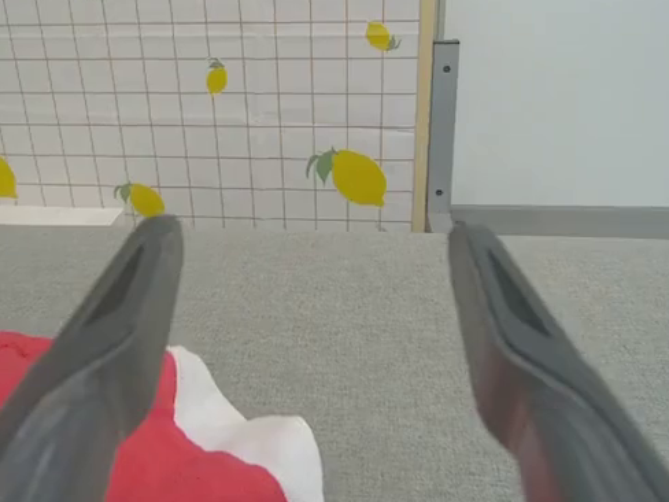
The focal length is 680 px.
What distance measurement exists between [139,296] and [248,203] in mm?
971

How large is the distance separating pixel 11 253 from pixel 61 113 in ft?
1.97

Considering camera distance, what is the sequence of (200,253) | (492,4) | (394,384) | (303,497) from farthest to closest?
(492,4), (200,253), (394,384), (303,497)

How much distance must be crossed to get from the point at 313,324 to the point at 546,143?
84.3cm

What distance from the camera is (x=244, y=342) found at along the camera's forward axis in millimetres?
375

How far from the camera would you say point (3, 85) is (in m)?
0.99

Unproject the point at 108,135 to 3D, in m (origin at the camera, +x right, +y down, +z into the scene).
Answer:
(-0.349, -0.178, 1.013)

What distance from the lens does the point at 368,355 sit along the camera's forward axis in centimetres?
36.4

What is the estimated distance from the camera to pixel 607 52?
1043 mm

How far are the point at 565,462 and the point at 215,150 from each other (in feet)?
3.21

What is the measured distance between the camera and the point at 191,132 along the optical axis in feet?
3.28

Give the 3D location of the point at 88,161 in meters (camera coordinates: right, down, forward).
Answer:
(-0.389, -0.140, 1.037)

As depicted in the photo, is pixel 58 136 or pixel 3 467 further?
pixel 58 136

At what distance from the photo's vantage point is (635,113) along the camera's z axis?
3.571 feet

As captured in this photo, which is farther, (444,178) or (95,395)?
(444,178)

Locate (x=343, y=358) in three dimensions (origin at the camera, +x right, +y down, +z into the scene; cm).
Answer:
(0.4, 5.5, 36.2)

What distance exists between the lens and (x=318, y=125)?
98.0 centimetres

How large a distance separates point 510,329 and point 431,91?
36.57 inches

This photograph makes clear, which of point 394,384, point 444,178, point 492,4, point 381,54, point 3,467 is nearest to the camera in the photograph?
point 3,467

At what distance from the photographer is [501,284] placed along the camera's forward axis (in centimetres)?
9.6

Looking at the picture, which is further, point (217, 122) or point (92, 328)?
point (217, 122)

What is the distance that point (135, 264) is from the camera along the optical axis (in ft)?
0.31

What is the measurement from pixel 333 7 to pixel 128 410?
886 mm
